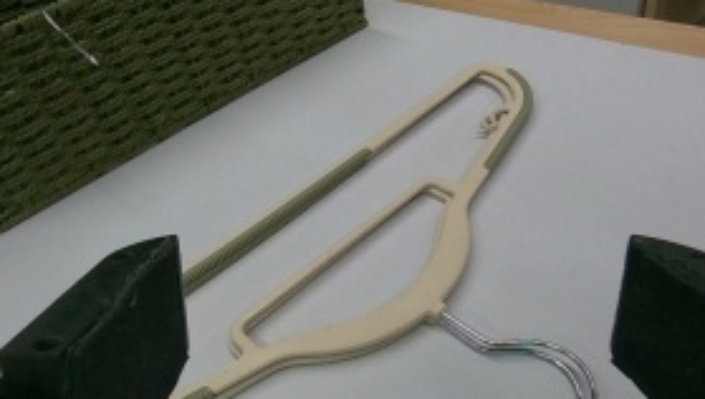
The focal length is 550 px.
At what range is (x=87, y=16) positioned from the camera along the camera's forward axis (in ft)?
1.21

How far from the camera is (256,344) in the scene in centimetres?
25.6

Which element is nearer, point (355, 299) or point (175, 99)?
point (355, 299)

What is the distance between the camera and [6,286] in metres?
0.33

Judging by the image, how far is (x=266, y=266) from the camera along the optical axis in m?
0.31

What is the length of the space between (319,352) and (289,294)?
4.4cm

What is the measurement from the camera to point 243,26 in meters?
0.45

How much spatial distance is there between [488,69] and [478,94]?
0.02 metres

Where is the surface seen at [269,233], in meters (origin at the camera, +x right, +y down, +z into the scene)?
(-0.050, 0.021, 0.329)

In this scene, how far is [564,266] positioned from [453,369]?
82mm

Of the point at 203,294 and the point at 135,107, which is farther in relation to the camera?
the point at 135,107

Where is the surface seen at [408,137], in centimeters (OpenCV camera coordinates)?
(3.9, -4.3, 38.6)

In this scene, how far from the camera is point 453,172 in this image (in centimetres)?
34.8

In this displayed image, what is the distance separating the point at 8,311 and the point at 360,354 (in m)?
0.21

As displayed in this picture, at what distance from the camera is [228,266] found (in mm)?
314

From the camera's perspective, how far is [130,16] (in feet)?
1.27

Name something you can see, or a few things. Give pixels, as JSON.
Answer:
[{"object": "beige hanger", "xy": [372, 268]}]

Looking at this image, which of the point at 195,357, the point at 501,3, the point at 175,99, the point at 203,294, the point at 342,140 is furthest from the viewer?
the point at 501,3
